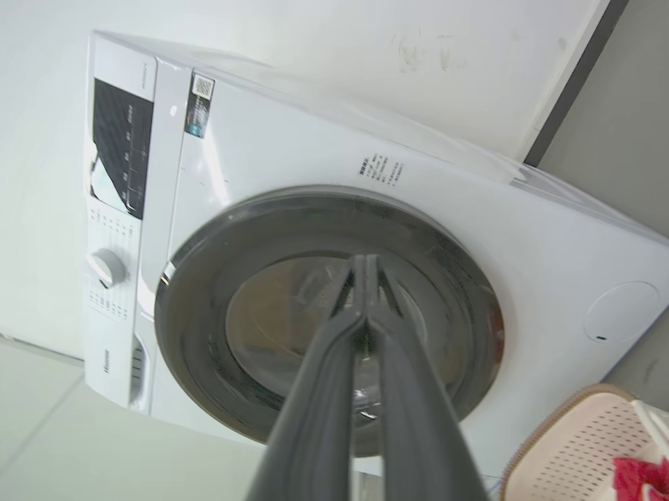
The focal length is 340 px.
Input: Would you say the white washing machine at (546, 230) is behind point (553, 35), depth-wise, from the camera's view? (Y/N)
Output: N
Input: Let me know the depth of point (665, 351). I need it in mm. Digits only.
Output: 470
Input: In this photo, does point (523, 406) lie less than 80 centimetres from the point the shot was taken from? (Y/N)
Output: Y
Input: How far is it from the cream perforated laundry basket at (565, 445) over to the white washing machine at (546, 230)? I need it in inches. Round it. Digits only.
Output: 13
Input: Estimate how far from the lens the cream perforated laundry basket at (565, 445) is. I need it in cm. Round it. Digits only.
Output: 48
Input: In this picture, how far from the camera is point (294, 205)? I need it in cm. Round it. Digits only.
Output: 38
